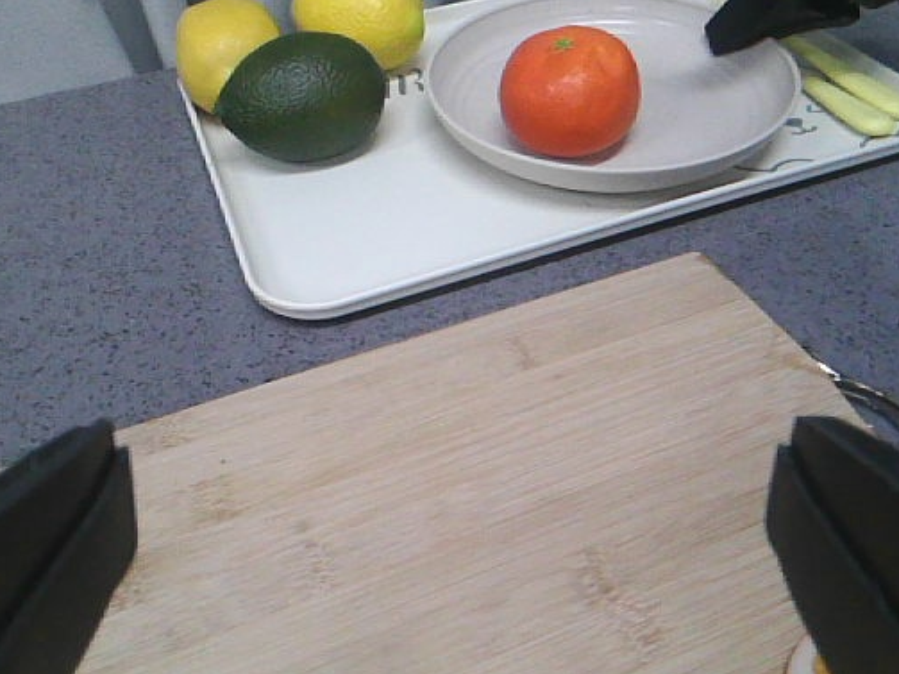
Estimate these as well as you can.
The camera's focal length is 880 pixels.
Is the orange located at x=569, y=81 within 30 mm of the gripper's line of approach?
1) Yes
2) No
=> 2
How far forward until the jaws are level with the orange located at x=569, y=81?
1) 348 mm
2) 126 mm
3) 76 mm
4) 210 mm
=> 1
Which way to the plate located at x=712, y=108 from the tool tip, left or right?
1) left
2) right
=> 2
